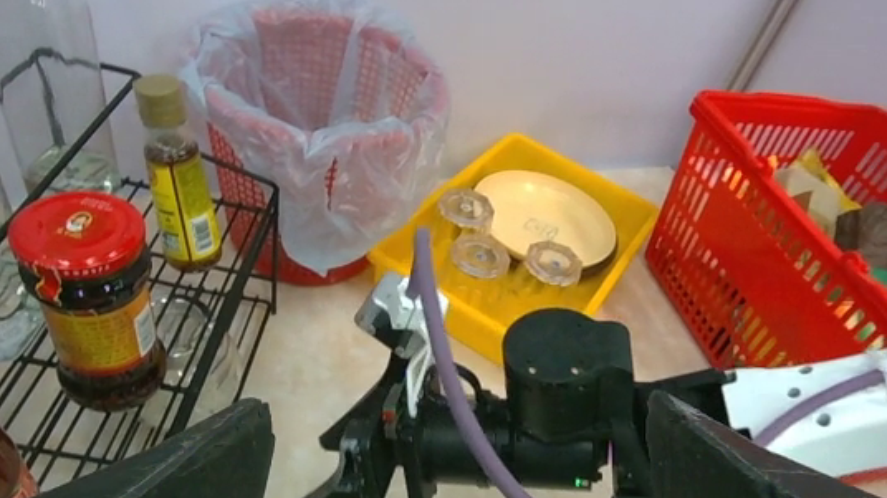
* **the red lid at pixel [73, 235] offset from gripper (L/R):** 8.1 inches to the left
* **gripper advance needed to reach the red lid at pixel [73, 235]:** 6.9 inches
